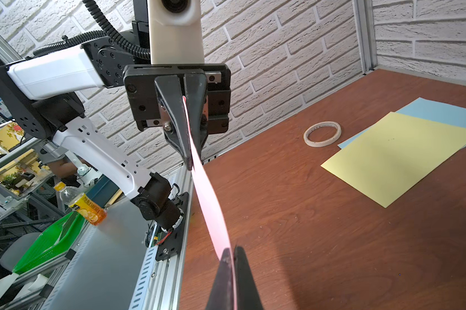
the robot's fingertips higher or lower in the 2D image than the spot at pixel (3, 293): higher
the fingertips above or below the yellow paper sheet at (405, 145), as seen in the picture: below
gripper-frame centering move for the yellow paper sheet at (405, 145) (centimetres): right: 32.6 / down: 6.3
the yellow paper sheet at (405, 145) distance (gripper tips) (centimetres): 42.7
